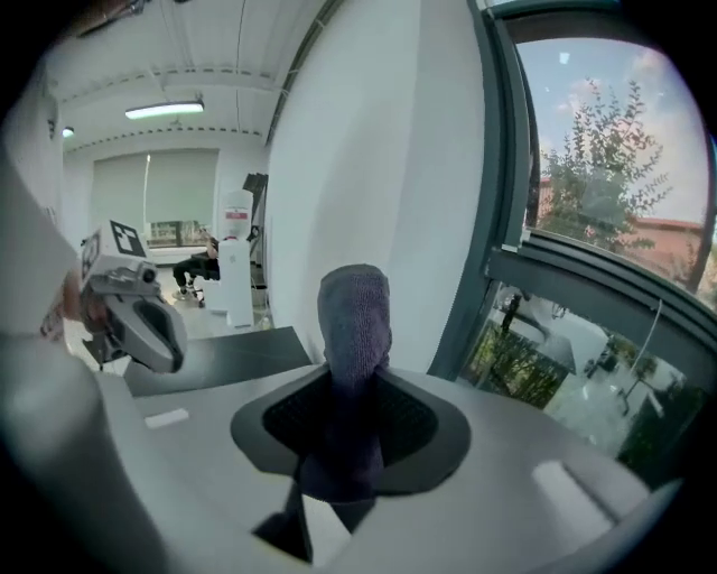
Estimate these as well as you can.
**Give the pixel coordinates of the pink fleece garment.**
This photo doesn't show any pink fleece garment.

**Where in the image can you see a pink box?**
I can't tell, because I don't see any pink box.

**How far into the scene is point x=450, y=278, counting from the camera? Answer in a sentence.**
Looking through the camera, point x=450, y=278 is about 30.6 centimetres away.

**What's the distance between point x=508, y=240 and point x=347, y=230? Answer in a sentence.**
The distance of point x=508, y=240 from point x=347, y=230 is about 33.1 centimetres.

